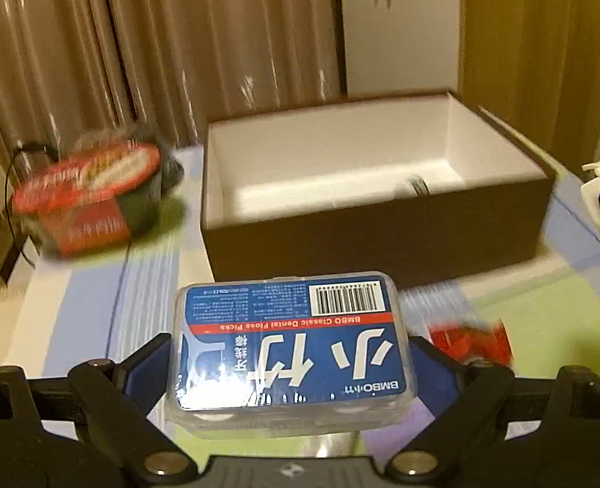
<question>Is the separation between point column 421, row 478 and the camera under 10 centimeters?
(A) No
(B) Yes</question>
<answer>(B) Yes</answer>
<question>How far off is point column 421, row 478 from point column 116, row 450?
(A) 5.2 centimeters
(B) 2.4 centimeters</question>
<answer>(A) 5.2 centimeters</answer>
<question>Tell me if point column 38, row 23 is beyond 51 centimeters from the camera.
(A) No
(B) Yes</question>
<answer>(B) Yes</answer>
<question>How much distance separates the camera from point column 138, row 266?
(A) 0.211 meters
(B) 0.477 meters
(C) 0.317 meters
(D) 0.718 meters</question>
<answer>(B) 0.477 meters</answer>
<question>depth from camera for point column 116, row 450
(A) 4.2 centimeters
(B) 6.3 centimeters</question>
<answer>(B) 6.3 centimeters</answer>
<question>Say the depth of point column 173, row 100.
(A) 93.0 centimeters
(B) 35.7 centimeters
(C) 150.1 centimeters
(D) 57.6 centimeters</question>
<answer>(C) 150.1 centimeters</answer>
